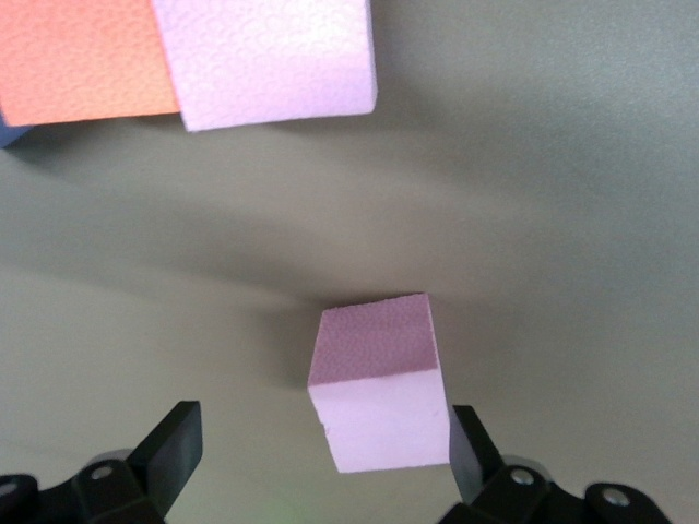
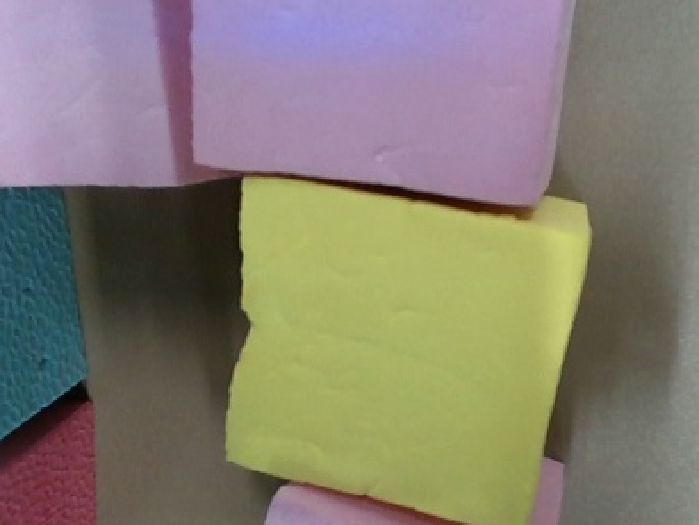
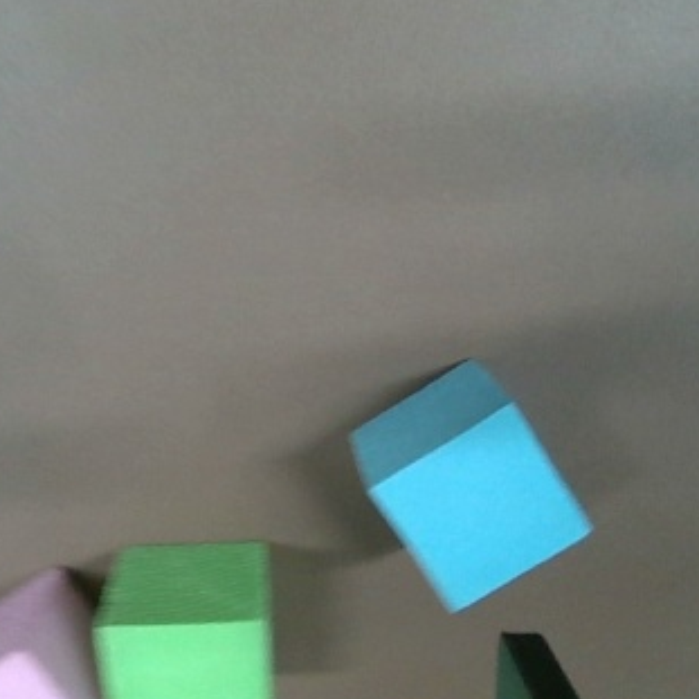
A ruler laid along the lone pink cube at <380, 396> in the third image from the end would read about 8 cm.
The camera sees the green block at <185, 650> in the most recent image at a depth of 32 cm.
